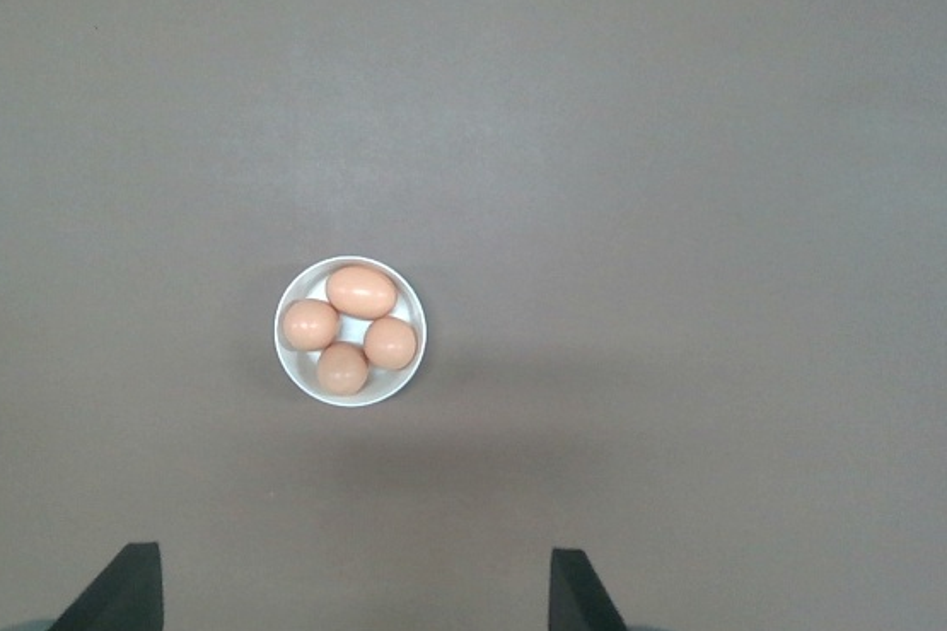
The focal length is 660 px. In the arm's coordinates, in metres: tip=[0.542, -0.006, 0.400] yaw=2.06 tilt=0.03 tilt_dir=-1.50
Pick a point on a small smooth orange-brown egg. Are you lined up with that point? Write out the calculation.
Small smooth orange-brown egg: pixel (391, 338)
Spot straight below the gripper: (399, 353)
Error right in the image ≈ -0.006 m
Error up in the image ≈ 0.011 m
Image right, in the arm's axes = (cos(yaw), sin(yaw)) = (cos(2.06), sin(2.06)) = (-0.470, 0.883)
Image up, in the arm's axes = (-sin(yaw), cos(yaw)) = (-0.883, -0.470)
Move = error right · image right + error up · image up = -0.006 · (-0.470, 0.883) + 0.011 · (-0.883, -0.470) = (-0.007, -0.010) m
Goal = tip + move = (0.542, -0.006) + (-0.007, -0.010) = (0.535, -0.016) m
Distance to move = √((-0.007)² + (-0.010)²) = 0.012 m
Lined up (within 0.02 m)? 0.012 < 0.02, so yes
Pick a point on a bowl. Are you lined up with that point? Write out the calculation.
Bowl: pixel (384, 384)
Spot straight below the gripper: (399, 353)
Error right in the image ≈ -0.012 m
Error up in the image ≈ -0.027 m
Image right, in the arm's axes = (cos(yaw), sin(yaw)) = (cos(2.06), sin(2.06)) = (-0.470, 0.883)
Image up, in the arm's axes = (-sin(yaw), cos(yaw)) = (-0.883, -0.470)
Move = error right · image right + error up · image up = -0.012 · (-0.470, 0.883) + (-0.027) · (-0.883, -0.470) = (0.029, 0.002) m
Goal = tip + move = (0.542, -0.006) + (0.029, 0.002) = (0.571, -0.004) m
Distance to move = √(0.029² + 0.002²) = 0.029 m
Lined up (within 0.02 m)? 0.029 ≥ 0.02, so no
